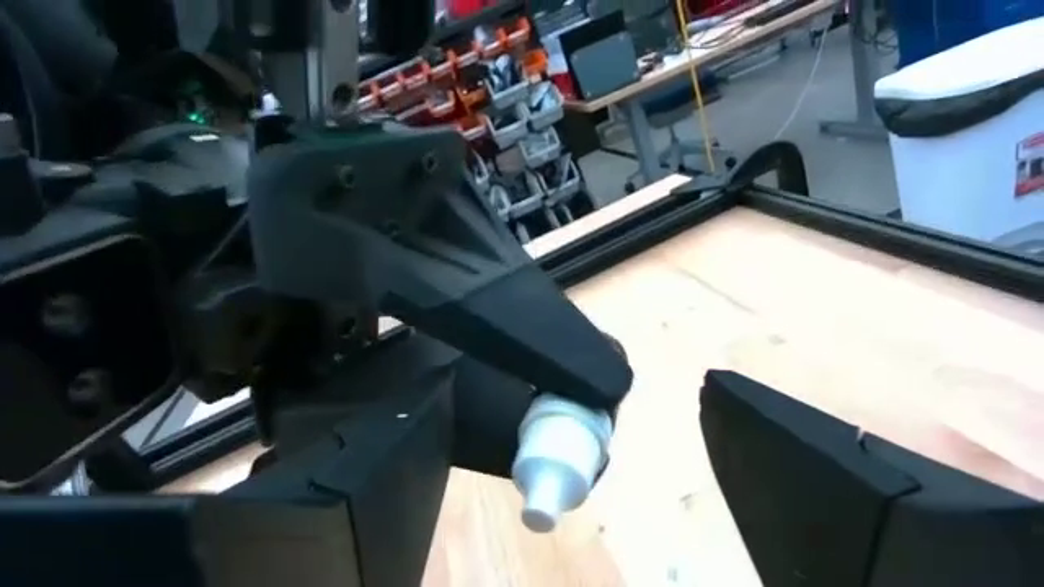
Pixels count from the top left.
the small bottle at (566, 429) size along longest axis (centimeters):
2.4
the small bottle at (566, 429) span across (centimeters):
1.5
